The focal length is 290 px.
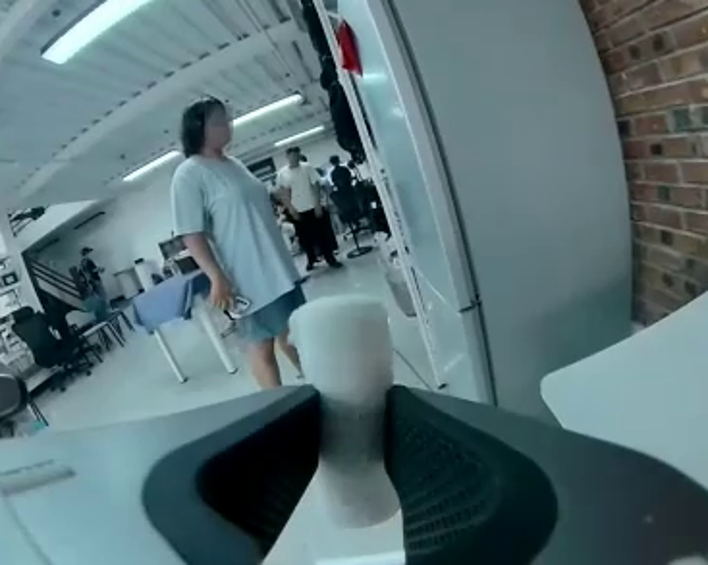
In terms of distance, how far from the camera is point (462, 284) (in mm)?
616

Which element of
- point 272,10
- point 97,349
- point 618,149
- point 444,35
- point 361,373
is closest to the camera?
point 361,373

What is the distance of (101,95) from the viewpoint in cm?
214.9

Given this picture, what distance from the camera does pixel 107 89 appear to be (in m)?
2.120

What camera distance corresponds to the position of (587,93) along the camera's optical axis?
48.3 centimetres

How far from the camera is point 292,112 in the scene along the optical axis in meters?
3.708

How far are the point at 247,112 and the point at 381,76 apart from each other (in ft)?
12.852

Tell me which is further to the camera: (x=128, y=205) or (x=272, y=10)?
(x=128, y=205)

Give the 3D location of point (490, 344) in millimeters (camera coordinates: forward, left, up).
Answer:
(673, -332, -156)

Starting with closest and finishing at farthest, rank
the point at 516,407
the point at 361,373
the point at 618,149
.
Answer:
1. the point at 361,373
2. the point at 618,149
3. the point at 516,407

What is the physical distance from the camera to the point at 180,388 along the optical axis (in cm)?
210.7

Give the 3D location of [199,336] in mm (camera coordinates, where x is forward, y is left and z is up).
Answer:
(3063, 1726, -635)

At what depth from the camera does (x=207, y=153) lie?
1.123 metres

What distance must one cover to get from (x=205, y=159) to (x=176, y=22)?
1989mm

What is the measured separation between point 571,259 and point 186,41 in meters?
3.418

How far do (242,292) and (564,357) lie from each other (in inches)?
46.83

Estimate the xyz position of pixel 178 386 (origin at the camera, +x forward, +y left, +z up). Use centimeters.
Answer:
(214.8, 142.5, -88.0)

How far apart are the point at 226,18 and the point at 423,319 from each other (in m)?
3.039

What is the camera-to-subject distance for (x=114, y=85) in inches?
83.68

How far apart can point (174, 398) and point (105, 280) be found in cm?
335.0

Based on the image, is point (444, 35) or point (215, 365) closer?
point (444, 35)

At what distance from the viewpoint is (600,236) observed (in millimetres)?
596
